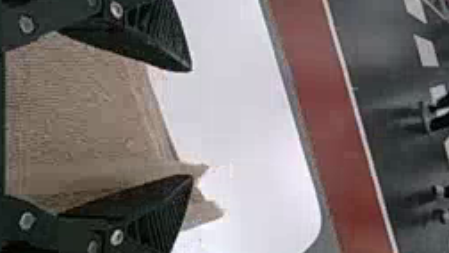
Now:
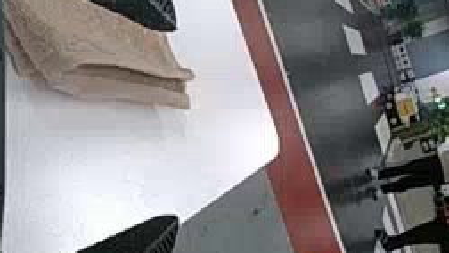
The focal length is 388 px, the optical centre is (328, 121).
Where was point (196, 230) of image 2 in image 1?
out of view
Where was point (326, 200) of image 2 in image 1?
[389, 223]
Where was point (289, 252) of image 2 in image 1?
out of view
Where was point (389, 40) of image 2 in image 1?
out of view
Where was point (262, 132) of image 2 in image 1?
[296, 206]
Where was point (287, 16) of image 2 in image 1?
[356, 28]
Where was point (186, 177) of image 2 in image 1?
out of view
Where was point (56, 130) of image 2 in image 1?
out of view
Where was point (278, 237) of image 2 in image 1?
out of view
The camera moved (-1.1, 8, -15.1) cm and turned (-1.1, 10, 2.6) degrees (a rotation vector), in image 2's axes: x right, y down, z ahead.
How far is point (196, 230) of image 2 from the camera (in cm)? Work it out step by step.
Match in image 1: out of view, so can't triangulate
Depth by eye ≈ 173.8 cm
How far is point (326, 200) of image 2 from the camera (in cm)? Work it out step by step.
Match in image 1: (389, 223)
Lens distortion: small
With the camera's turn undone = (389, 223) rotated by (1.1, -10, -2.6) degrees = (325, 213)
Shift in y = 213 - 200 = 13 px
Pixels from centre = 213 - 121 = 92 px
Depth = (focal length · move down - pixels from centre · move ahead) / shift = (388 · 8 - 92 · (-15.1)) / 13 = (3104 - (-1389.2)) / 13 = 4493.2 / 13 = 345.6 cm
